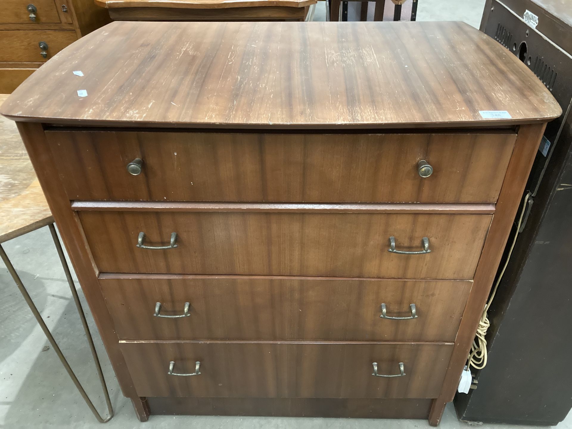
What's the overall length of the brass drawer handle at pixel (146, 246)? Use metres. 0.068 m
Please compute the straight-line distance between the second drawer at pixel (287, 242) and the brass drawer handle at pixel (146, 246). Use metres. 0.239 m
The bottom drawer at pixel (285, 368) or the metal drawer pull at pixel (408, 252): which one's larger? the bottom drawer
Please, the length of the second drawer at pixel (287, 242)? Use metres. 0.669 m
What's your best estimate of how long the top drawer at pixel (282, 165) is? Use metres. 0.693 m
